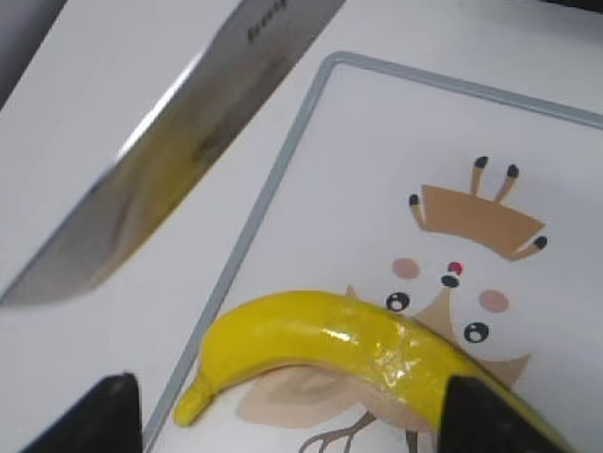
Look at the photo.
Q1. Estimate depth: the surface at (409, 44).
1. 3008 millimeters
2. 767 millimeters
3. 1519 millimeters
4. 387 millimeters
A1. 4. 387 millimeters

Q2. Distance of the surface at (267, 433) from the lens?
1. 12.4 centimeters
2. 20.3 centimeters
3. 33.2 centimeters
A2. 3. 33.2 centimeters

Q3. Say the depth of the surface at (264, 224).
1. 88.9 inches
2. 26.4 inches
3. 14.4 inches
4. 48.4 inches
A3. 3. 14.4 inches

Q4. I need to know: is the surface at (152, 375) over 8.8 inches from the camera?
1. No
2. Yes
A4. 2. Yes

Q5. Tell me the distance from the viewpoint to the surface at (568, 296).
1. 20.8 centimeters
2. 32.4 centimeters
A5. 2. 32.4 centimeters

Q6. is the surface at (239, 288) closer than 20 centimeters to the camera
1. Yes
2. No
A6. 2. No

